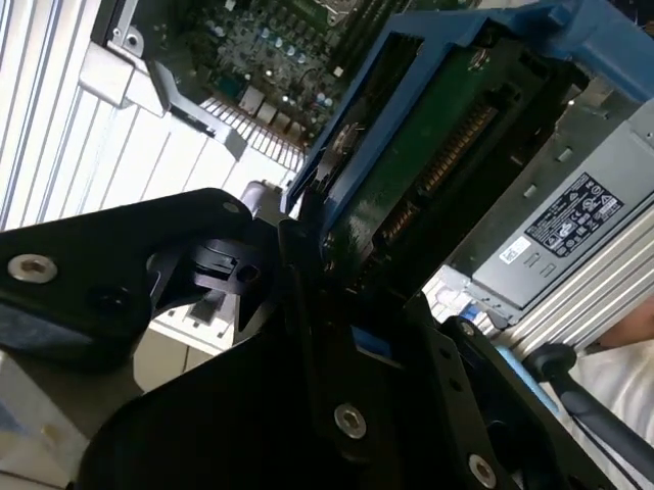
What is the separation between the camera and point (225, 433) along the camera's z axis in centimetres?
6.3

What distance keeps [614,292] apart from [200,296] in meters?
0.651

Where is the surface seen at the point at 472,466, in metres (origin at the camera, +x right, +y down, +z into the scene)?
(0.025, 0.038, 0.068)

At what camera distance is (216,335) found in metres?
0.624

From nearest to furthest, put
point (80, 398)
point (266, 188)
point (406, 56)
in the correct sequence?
point (80, 398) < point (406, 56) < point (266, 188)

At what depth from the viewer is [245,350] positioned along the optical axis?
79 millimetres

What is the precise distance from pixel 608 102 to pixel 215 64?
35.9 centimetres

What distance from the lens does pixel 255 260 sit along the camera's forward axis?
10.9cm

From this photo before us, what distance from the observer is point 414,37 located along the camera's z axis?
5.29 inches

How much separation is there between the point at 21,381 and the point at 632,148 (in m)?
0.382

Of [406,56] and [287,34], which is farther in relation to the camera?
[287,34]

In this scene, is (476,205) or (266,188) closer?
(476,205)

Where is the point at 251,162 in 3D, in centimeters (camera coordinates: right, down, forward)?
(-5.6, -6.2, 31.1)

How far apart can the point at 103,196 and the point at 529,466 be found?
54.4 cm

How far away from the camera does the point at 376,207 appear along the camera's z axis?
0.111 m

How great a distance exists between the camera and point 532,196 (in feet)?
1.121

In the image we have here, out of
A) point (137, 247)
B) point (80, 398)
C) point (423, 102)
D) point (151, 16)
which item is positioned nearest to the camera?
point (80, 398)

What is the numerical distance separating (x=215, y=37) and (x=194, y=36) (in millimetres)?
21

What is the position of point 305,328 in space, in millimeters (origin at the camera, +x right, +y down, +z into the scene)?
(-4, 17, 82)

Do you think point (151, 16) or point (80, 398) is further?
point (151, 16)

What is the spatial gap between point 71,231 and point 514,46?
0.099 meters

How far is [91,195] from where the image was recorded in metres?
0.510

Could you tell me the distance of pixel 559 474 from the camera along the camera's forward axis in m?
0.079
